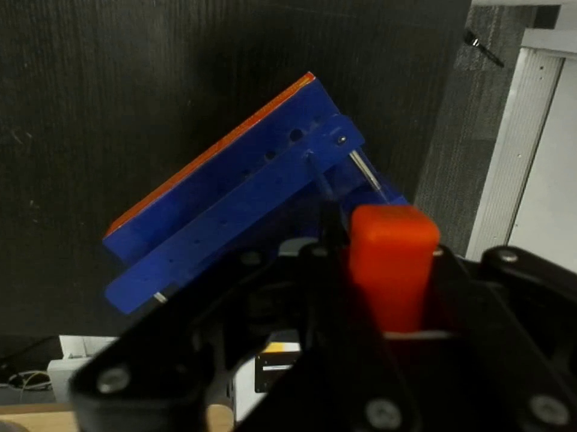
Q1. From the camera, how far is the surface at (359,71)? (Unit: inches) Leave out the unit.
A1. 11.2

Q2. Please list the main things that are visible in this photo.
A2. The photo shows a blue object with metal rods and an orange edge, a dark surface, black gripper parts, and a blocky orange-red piece.

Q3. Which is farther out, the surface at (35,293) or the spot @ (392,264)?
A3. surface at (35,293)

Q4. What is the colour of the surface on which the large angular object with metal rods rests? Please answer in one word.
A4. Black

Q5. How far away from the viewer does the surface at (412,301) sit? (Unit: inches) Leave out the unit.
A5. 4.7

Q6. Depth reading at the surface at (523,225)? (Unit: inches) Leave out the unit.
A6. 47.5

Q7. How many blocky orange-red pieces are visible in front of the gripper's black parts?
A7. One piece

